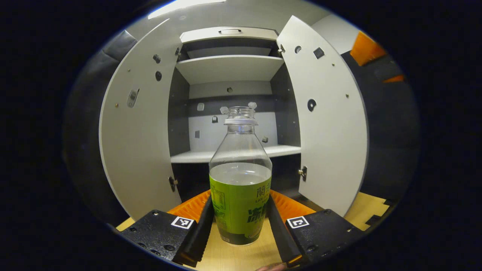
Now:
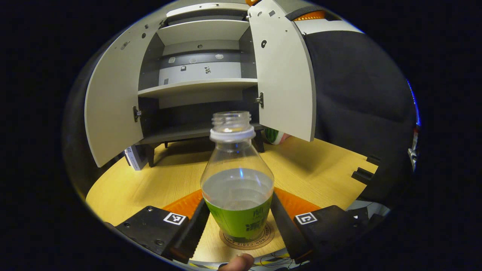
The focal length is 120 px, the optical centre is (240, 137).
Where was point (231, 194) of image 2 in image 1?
moved
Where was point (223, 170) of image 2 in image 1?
moved
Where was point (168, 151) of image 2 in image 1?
hidden
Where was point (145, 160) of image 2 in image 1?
hidden
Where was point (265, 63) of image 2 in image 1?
[314, 132]
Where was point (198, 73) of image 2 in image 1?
hidden
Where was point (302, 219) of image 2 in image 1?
on the gripper
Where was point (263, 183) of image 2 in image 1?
moved
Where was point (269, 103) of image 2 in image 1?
[315, 179]
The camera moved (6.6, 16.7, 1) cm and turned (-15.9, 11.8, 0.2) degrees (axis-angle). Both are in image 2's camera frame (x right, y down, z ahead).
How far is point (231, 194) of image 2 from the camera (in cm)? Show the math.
In image 1: it moved, so can't triangulate
Depth by eye: about 8.4 cm
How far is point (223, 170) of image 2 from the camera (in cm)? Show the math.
In image 1: it moved, so can't triangulate
Depth by eye: about 8.6 cm
